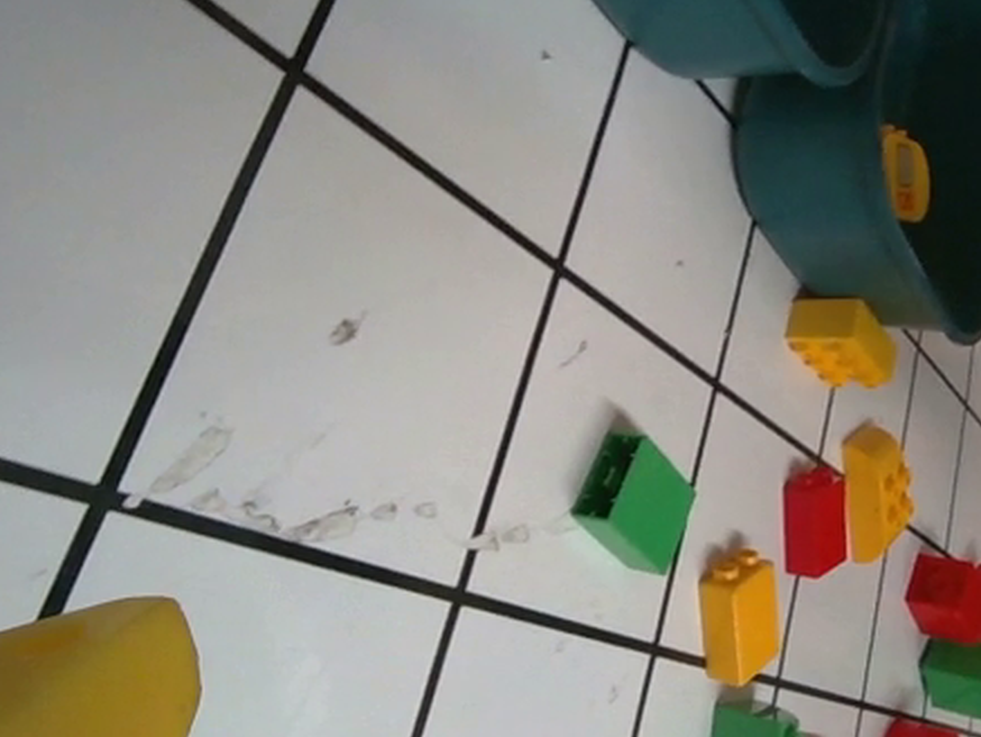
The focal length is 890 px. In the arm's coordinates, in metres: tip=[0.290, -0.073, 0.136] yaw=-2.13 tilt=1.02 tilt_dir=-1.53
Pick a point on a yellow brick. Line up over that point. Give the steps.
Yellow brick: at (739, 585)
Spot straight below the gripper: (99, 516)
Gap right in the image ≈ 0.218 m
Gap up in the image ≈ -0.054 m
Image right, in the arm's axes = (cos(yaw), sin(yaw)) = (cos(-2.13), sin(-2.13)) = (-0.531, -0.848)
Image up, in the arm's axes = (-sin(yaw), cos(yaw)) = (0.848, -0.531)
Move = gap right * image right + gap up * image up = 0.218 * (-0.531, -0.848) + (-0.054) * (0.848, -0.531) = (-0.162, -0.156) m
New position = tip + move = (0.290, -0.073) + (-0.162, -0.156) = (0.128, -0.229) m
Distance to move = sqrt((-0.162)^2 + (-0.156)^2) = 0.225 m
Lined up already (within 0.02 m)? 0.225 >= 0.02, so no
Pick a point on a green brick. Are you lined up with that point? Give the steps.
Green brick: at (634, 504)
Spot straight below the gripper: (99, 516)
Gap right in the image ≈ 0.151 m
Gap up in the image ≈ -0.015 m
Image right, in the arm's axes = (cos(yaw), sin(yaw)) = (cos(-2.13), sin(-2.13)) = (-0.531, -0.848)
Image up, in the arm's axes = (-sin(yaw), cos(yaw)) = (0.848, -0.531)
Move = gap right * image right + gap up * image up = 0.151 * (-0.531, -0.848) + (-0.015) * (0.848, -0.531) = (-0.093, -0.120) m
New position = tip + move = (0.290, -0.073) + (-0.093, -0.120) = (0.197, -0.193) m
Distance to move = sqrt((-0.093)^2 + (-0.120)^2) = 0.152 m
Lined up (within 0.02 m)? 0.152 >= 0.02, so no
